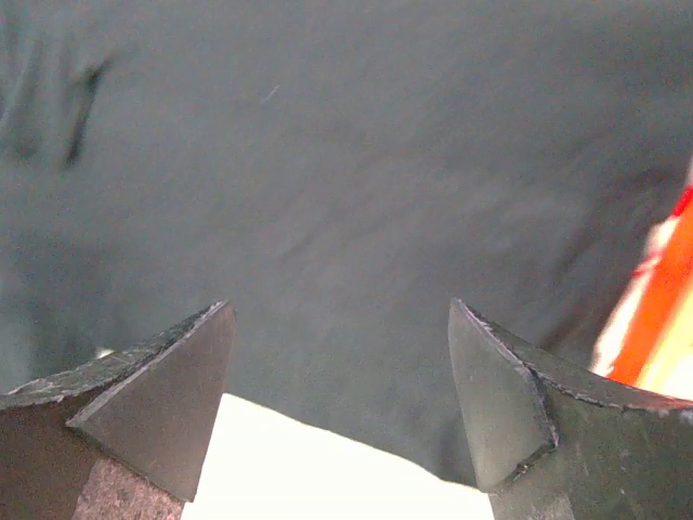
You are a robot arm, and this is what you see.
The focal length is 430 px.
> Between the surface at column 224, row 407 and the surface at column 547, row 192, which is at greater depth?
the surface at column 224, row 407
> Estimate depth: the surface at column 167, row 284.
about 35.3 centimetres
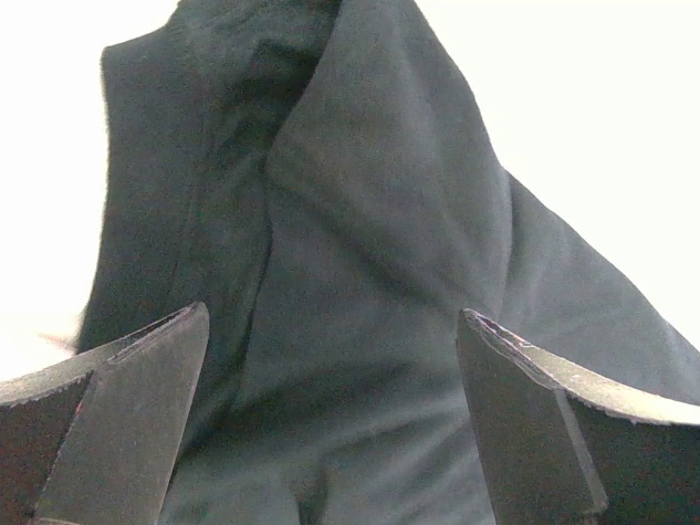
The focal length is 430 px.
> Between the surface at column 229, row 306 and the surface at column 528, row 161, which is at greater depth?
the surface at column 528, row 161
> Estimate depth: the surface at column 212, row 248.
about 15.2 centimetres
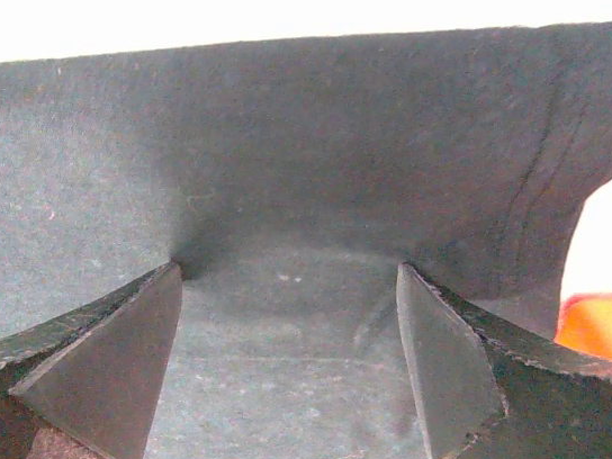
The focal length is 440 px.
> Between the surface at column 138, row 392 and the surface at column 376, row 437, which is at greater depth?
the surface at column 376, row 437
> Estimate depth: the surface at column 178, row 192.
about 13.4 centimetres
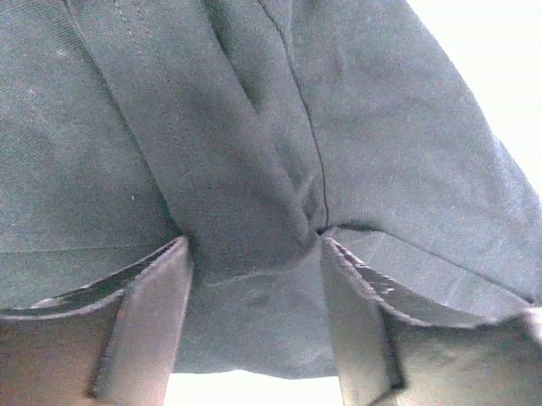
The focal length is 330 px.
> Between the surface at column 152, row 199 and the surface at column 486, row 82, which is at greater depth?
the surface at column 486, row 82
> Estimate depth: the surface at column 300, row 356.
about 22.7 centimetres
